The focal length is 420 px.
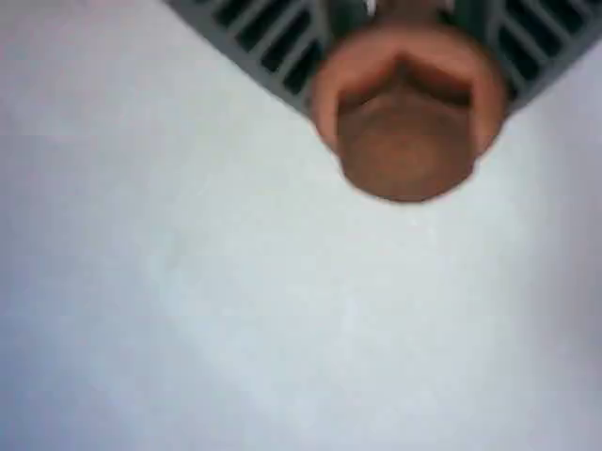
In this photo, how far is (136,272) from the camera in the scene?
0.202 meters

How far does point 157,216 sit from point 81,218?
0.033 m

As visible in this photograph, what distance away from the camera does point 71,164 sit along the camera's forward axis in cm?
17.5

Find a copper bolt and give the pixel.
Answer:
(404, 141)

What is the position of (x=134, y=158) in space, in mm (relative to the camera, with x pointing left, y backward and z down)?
(68, -175, -27)

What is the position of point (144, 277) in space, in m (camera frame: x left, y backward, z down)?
(0.074, -0.203, 0.025)

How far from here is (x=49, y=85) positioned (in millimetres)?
160

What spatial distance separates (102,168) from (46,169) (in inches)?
0.90

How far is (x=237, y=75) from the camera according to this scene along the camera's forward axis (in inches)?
6.31

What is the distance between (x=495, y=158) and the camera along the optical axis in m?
0.182

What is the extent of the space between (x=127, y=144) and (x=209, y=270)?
0.222 feet

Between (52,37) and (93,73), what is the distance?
0.057 ft

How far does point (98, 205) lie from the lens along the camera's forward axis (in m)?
0.184

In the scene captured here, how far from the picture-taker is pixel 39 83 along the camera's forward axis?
15.9 cm

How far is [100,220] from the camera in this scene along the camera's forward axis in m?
0.188
